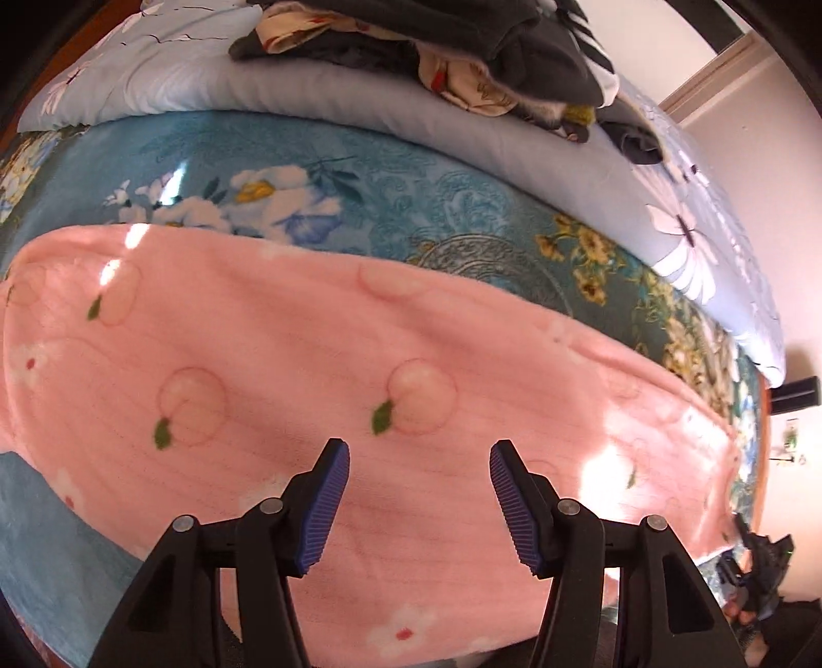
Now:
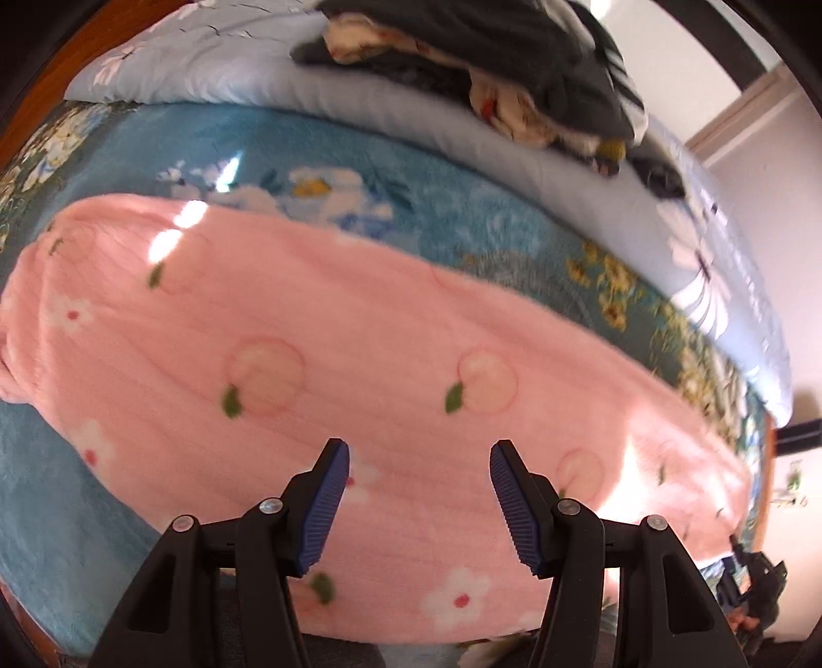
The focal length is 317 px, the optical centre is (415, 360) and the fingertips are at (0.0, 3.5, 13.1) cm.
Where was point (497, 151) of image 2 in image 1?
[451, 127]
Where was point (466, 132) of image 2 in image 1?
[416, 110]
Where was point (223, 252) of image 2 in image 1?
[153, 279]
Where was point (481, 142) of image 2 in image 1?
[433, 119]
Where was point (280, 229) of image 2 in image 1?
[209, 246]
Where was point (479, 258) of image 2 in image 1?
[437, 244]
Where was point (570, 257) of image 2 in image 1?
[539, 233]
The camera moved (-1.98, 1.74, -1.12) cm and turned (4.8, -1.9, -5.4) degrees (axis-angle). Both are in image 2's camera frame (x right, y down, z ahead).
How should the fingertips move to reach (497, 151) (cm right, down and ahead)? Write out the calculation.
In image 1: (451, 127)
Lens distortion: too large to triangulate
Depth ~ 23.8 cm
Right of the camera ~ 7.5 cm
Down from the camera ~ -19.3 cm
From the fingertips = (right, down, depth) - fingertips = (7.5, -19.3, 23.8) - (0.0, 3.5, 13.1) = (7.5, -22.8, 10.7) cm
Would the fingertips close on that exact spot? no
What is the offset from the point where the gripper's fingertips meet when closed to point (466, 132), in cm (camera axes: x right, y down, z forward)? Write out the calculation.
In image 1: (416, 110)
Lens distortion: too large to triangulate
Depth ~ 23.2 cm
Right of the camera ~ 4.7 cm
Down from the camera ~ -21.0 cm
From the fingertips = (right, down, depth) - fingertips = (4.7, -21.0, 23.2) - (0.0, 3.5, 13.1) = (4.7, -24.5, 10.1) cm
Would the fingertips close on that exact spot? no
